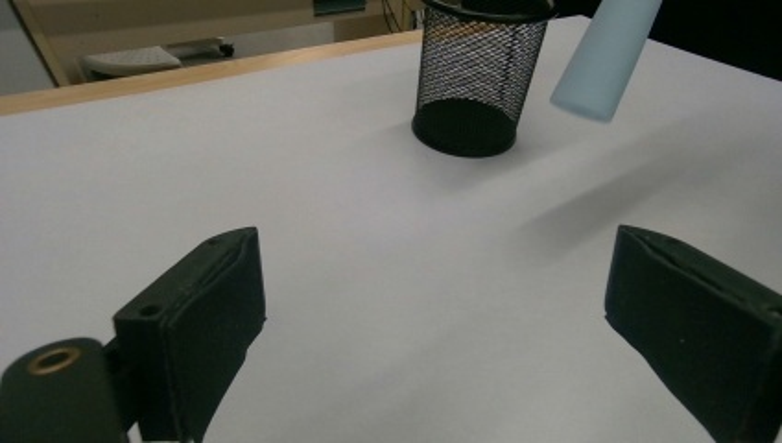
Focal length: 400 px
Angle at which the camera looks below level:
42 deg
